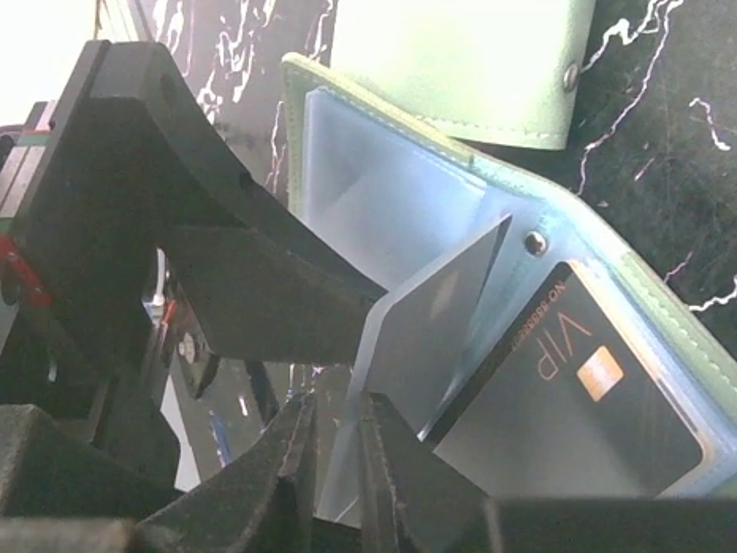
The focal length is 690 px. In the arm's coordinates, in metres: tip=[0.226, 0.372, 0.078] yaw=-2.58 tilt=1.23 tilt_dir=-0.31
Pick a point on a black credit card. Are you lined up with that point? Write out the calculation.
Black credit card: pixel (560, 384)
Spot straight below the gripper: (336, 404)
Gap right in the picture: about 0.013 m
Gap up in the picture: about 0.002 m
Picture right, in the arm's axes = (cos(yaw), sin(yaw)) = (cos(-2.58), sin(-2.58)) = (-0.846, -0.533)
Picture up, in the arm's axes = (-sin(yaw), cos(yaw)) = (0.533, -0.846)
Move = gap right * picture right + gap up * picture up = 0.013 * (-0.846, -0.533) + 0.002 * (0.533, -0.846) = (-0.010, -0.009) m
New position = tip + move = (0.226, 0.372) + (-0.010, -0.009) = (0.216, 0.363) m
Length of the move = sqrt((-0.010)^2 + (-0.009)^2) = 0.013 m
Lined up (within 0.02 m)? 0.013 < 0.02, so yes
